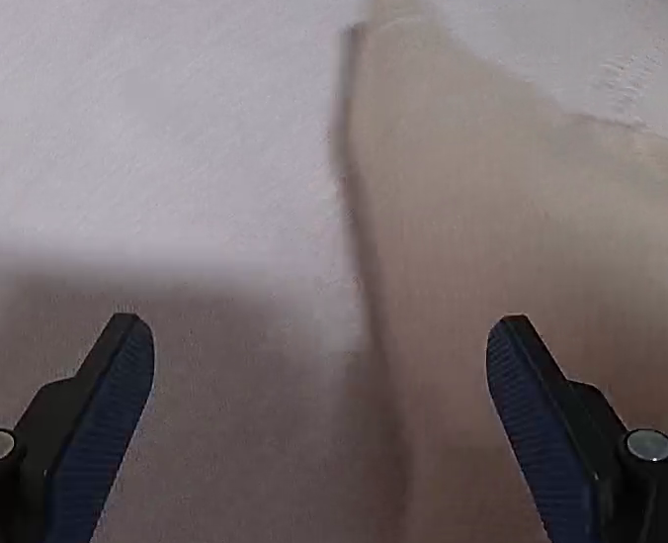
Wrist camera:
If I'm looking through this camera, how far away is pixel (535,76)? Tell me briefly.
43.6 cm from the camera.
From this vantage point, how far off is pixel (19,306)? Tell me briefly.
Roughly 17.6 cm.
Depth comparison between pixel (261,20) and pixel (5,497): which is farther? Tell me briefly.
Pixel (261,20).
